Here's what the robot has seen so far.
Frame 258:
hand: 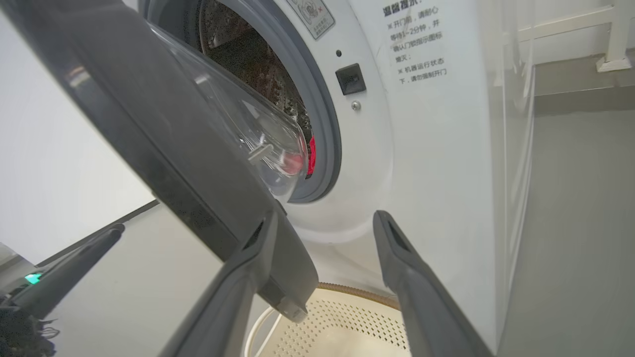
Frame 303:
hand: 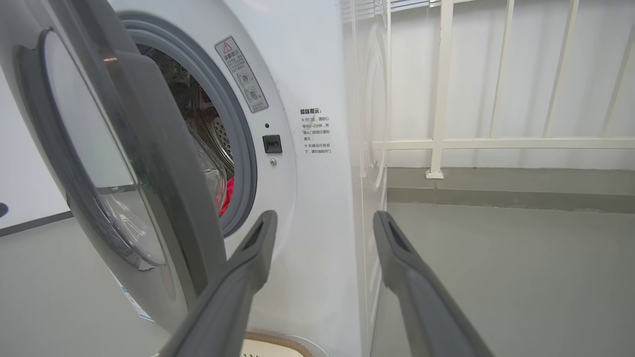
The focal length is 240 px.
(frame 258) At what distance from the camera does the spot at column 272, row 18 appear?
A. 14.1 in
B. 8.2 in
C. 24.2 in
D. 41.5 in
B

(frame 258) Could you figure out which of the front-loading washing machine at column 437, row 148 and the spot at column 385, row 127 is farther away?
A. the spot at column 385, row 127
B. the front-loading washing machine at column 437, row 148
A

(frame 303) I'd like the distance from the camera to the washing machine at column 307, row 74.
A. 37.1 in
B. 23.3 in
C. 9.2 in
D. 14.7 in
C

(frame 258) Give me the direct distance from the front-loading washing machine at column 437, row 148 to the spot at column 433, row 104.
1.4 in

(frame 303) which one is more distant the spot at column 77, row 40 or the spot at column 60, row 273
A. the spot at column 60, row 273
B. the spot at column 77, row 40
A

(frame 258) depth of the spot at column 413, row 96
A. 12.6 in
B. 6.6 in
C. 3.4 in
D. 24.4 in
B

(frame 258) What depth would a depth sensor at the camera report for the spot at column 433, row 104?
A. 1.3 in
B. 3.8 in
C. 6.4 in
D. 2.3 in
C

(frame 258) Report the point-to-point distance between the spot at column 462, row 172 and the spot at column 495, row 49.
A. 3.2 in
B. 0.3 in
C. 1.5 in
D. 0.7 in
A

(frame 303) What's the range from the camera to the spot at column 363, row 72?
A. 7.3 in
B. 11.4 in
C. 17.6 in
B

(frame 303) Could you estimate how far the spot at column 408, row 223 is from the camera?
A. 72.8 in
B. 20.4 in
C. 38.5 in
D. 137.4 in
C

